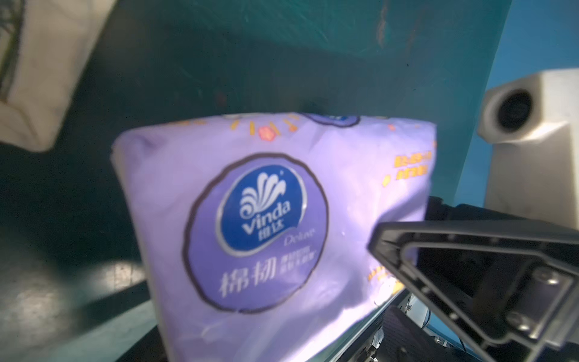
1. How far is point (102, 119) from where the picture was taken?
72 mm
2. camera to point (398, 140) distance pls
110 mm
3. Give the 3D distance separating point (80, 211) and point (102, 119).
33 mm
4. Which is the more distant of point (387, 284) and point (80, 211)?
point (387, 284)
5. Depth to point (113, 250), please.
85 mm
6. Estimate the camera's range to point (459, 228).
100 mm
